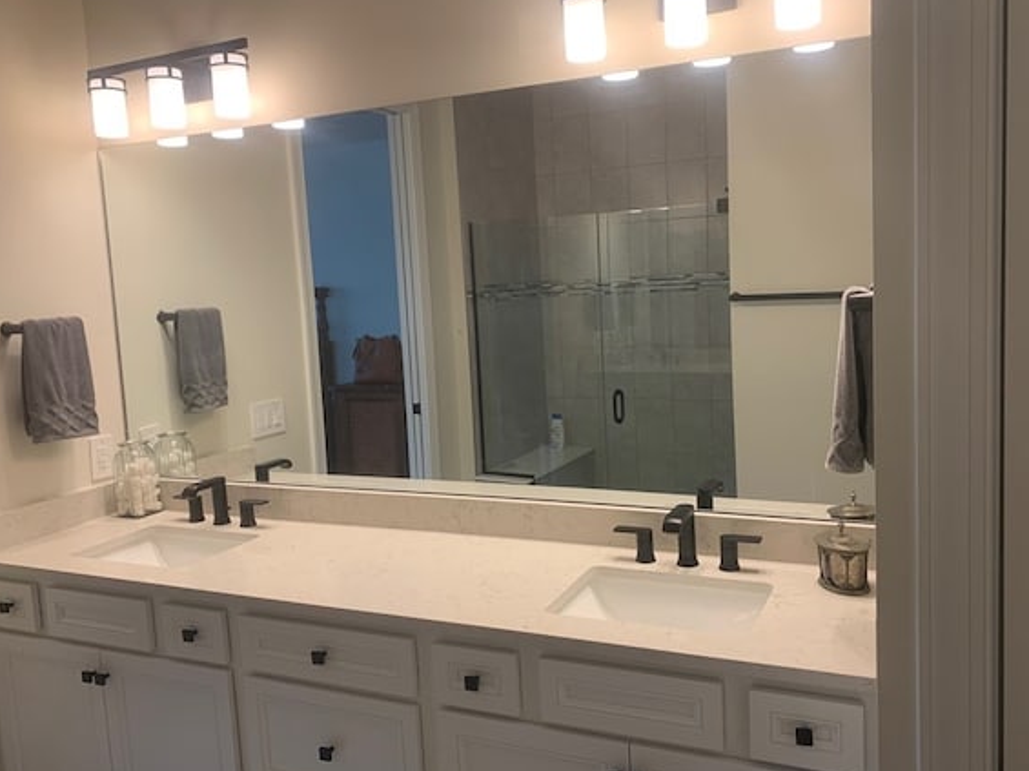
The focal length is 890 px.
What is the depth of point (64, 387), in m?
2.408
